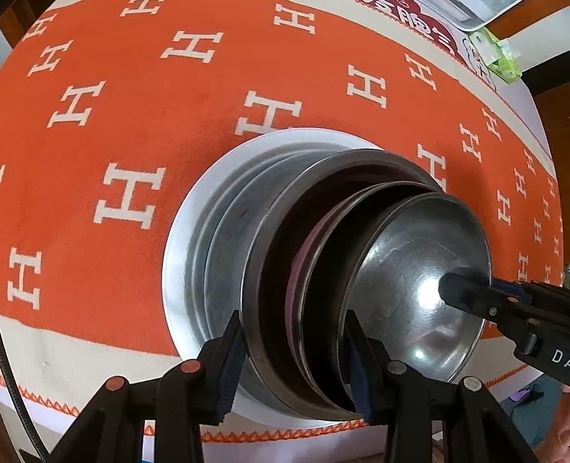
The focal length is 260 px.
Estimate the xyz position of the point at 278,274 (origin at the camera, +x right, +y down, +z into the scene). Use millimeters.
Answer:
(-3, 18, 109)

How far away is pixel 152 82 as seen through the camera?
0.17 metres

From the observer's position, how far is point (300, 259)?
0.10 m

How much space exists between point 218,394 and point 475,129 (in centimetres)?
41.9

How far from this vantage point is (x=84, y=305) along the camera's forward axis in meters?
0.14

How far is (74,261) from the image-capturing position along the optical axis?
140 millimetres

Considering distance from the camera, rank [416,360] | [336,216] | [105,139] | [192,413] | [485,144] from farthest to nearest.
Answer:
[485,144] → [105,139] → [416,360] → [336,216] → [192,413]

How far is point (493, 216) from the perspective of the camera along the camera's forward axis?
0.887 ft

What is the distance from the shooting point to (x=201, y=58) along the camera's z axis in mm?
184

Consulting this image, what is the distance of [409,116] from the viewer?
241 millimetres

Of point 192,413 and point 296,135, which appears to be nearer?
point 192,413

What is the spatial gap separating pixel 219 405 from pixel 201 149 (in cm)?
16.4

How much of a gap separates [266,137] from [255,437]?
0.23 meters

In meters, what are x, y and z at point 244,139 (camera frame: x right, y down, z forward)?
(-0.030, -0.069, 0.186)

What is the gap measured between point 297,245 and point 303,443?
0.601 feet

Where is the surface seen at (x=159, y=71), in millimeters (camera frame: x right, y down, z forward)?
(-106, -137, 173)

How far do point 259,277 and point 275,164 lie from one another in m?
0.08

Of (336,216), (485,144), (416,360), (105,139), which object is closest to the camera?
(336,216)

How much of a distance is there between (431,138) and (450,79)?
0.16m

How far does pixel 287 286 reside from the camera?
0.11 meters

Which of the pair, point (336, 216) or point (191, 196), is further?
point (191, 196)

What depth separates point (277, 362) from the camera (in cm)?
10.5
